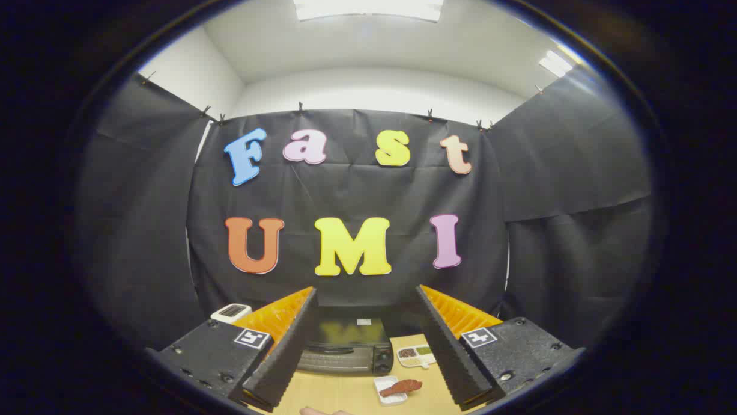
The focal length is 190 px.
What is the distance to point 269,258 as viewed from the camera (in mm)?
789

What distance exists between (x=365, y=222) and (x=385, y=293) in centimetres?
39.6

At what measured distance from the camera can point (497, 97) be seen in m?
1.293

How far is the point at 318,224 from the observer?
2.844ft

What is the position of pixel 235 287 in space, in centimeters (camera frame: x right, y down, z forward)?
(-67.0, 45.5, 71.6)

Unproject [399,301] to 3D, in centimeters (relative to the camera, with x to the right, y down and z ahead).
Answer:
(14.8, 50.2, 80.2)

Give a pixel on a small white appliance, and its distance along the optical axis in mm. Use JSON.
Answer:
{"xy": [231, 312], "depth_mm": 546}

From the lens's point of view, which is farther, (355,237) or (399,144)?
(399,144)

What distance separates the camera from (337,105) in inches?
42.63

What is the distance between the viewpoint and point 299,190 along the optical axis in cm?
88.7

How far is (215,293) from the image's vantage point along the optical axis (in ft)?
2.225

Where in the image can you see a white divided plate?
(418, 358)

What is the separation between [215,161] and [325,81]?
40.93 inches

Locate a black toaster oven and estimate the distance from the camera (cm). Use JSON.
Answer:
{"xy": [345, 347], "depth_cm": 40.3}

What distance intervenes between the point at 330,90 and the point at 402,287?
4.905ft

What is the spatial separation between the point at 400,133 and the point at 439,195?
1.509 ft

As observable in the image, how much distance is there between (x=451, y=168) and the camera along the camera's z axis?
0.997 metres

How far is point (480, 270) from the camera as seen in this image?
85.6 cm

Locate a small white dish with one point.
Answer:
(392, 400)

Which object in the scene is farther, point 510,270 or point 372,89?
point 372,89

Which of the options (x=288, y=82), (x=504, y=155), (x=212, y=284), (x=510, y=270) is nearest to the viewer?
(x=212, y=284)
